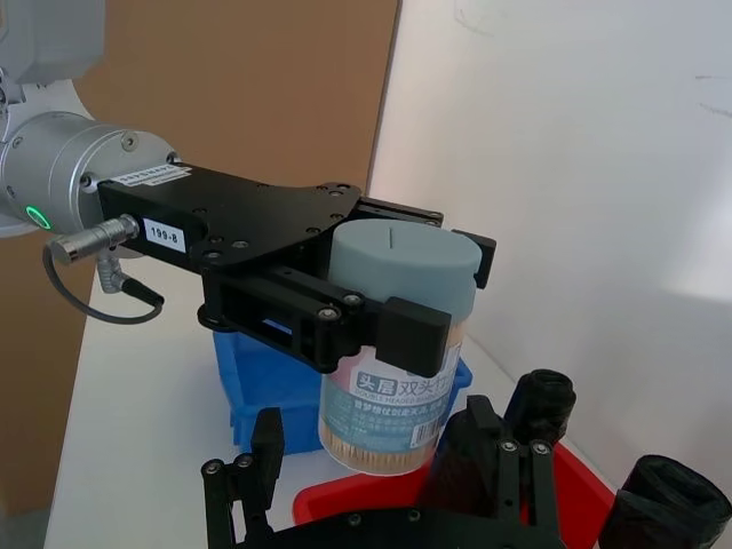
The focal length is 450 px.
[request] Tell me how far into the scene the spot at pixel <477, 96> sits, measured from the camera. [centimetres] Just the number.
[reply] 62.0
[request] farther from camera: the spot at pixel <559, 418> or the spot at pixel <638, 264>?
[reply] spot at pixel <638, 264>
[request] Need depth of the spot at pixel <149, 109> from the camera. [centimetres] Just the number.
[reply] 72.2
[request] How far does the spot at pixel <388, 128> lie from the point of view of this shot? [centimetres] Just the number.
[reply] 85.6
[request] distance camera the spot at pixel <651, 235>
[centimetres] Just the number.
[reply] 41.5
